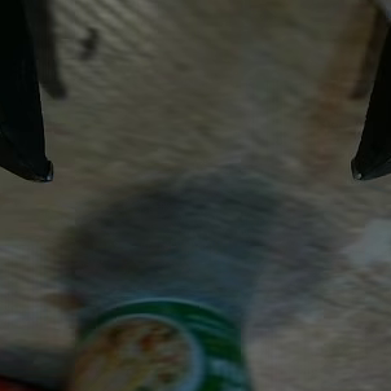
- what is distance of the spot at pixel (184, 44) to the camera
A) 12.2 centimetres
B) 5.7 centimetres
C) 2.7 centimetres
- A
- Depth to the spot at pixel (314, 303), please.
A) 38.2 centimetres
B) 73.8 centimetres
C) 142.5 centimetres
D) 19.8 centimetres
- D
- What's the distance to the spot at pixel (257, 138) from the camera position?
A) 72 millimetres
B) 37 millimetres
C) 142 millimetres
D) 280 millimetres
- C
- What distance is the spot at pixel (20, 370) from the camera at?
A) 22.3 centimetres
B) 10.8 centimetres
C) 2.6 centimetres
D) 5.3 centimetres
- A
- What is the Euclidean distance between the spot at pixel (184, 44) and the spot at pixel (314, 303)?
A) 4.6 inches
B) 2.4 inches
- A
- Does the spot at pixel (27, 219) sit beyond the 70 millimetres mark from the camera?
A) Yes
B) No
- A
